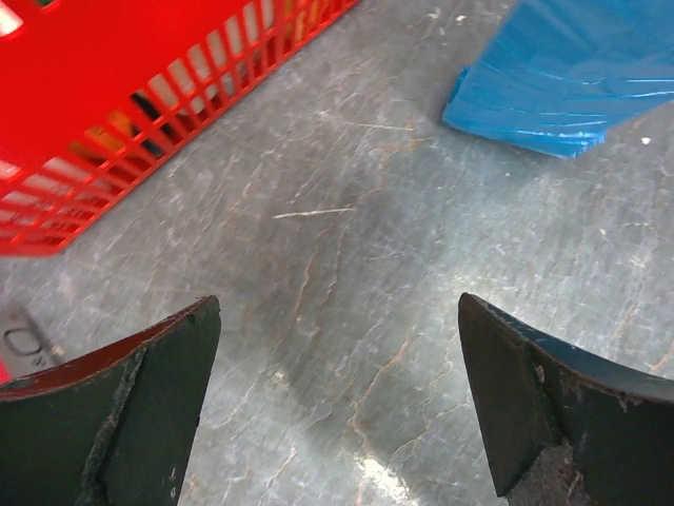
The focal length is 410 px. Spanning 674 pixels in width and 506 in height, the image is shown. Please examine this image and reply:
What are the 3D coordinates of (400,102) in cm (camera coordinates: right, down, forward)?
(5.1, -13.6, 36.9)

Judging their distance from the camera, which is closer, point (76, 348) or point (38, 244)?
point (38, 244)

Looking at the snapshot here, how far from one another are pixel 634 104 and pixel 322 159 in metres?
0.224

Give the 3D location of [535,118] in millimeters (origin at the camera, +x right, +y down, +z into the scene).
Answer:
(140, -99, 299)

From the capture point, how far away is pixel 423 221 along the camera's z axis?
353mm

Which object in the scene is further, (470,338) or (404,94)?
(404,94)

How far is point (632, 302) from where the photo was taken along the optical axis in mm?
351

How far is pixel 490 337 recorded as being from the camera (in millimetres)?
119

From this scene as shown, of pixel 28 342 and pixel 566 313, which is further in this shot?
pixel 566 313

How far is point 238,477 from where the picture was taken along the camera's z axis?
1.041 feet

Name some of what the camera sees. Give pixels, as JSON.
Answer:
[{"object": "bags", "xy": [568, 84]}]

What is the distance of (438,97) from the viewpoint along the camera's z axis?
37.2cm

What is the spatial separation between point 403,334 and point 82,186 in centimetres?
26.0

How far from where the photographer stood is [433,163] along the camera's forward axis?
0.362 metres

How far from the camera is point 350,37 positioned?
14.83 inches

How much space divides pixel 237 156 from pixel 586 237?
0.311 m

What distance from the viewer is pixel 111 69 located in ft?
0.711

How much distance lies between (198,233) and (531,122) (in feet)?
0.906
